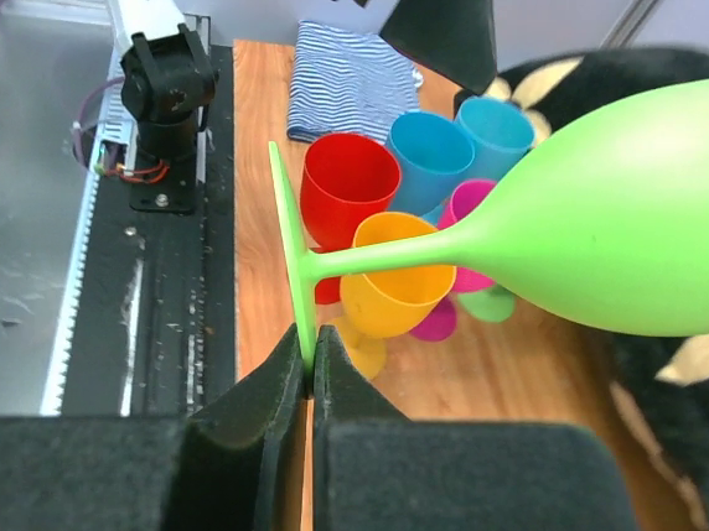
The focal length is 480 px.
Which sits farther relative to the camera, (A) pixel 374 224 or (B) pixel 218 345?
(B) pixel 218 345

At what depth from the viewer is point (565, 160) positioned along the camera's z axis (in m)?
0.14

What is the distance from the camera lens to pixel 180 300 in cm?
47.6

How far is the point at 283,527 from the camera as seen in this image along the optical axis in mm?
66

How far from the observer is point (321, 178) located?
1.440 feet

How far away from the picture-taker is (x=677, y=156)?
12.4 cm

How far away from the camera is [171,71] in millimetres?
459

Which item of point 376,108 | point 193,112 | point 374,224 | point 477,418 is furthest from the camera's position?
point 376,108

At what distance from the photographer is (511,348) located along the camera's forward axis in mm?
545

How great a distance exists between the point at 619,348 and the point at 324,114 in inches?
18.31

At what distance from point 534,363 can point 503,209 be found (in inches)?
17.63

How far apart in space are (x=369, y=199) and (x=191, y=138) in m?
0.24

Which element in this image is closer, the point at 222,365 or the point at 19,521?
the point at 19,521

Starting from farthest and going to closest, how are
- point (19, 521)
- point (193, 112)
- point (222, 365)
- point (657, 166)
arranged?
point (193, 112), point (222, 365), point (657, 166), point (19, 521)

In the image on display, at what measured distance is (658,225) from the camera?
0.407 feet

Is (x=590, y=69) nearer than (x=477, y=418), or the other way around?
(x=477, y=418)

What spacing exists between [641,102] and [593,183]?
0.103 feet

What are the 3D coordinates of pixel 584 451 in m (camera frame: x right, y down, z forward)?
(0.015, 0.013, 0.033)

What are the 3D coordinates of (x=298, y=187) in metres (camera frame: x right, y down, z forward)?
(-0.071, -0.097, 0.604)

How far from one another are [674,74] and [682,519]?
45.3 cm

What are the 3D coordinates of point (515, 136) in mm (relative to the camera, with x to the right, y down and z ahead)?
(170, -137, 521)

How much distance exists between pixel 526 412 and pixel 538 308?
13.8 cm

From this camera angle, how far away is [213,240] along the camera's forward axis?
0.53 m
